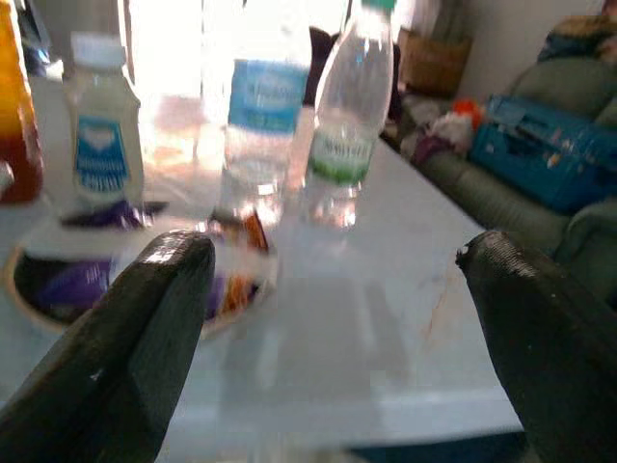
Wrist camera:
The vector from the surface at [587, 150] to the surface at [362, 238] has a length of 116 centimetres.
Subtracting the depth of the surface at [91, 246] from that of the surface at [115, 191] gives 10 centimetres.
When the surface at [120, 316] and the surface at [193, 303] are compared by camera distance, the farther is the surface at [193, 303].
